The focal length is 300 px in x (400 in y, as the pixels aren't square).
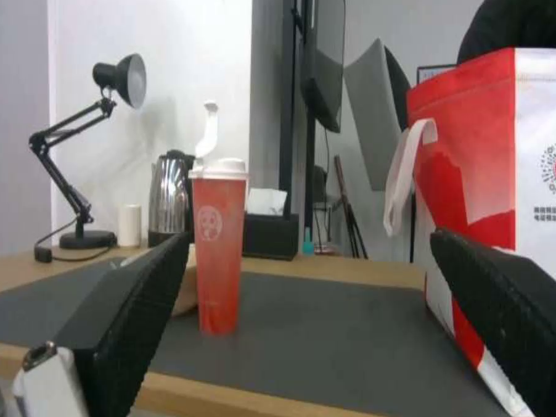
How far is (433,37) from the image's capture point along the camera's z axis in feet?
8.691

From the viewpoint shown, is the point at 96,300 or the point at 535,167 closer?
the point at 96,300

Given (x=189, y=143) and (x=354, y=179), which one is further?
(x=354, y=179)

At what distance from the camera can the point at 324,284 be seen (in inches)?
26.38

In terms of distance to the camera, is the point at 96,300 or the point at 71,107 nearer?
the point at 96,300

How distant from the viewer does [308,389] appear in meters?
0.325

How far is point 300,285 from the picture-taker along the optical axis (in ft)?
2.151

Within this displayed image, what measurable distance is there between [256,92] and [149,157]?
42.7cm

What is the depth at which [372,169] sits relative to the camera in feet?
6.687

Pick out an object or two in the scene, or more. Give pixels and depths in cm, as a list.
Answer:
- white-and-red takeout bag (513, 169): 29.5 cm
- white lid (221, 166): 40.6 cm

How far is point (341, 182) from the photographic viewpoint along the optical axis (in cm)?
280.6

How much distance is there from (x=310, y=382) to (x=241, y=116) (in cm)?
76.5

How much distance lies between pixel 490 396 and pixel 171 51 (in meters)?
1.093

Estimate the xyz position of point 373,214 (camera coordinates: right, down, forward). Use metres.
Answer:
(0.987, 0.047, 3.064)

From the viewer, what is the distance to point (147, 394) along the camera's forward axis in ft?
1.062

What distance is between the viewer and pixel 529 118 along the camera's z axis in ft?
0.954

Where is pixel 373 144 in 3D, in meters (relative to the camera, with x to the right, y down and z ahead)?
(0.614, -0.310, 1.916)

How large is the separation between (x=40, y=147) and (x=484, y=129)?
1.116 meters
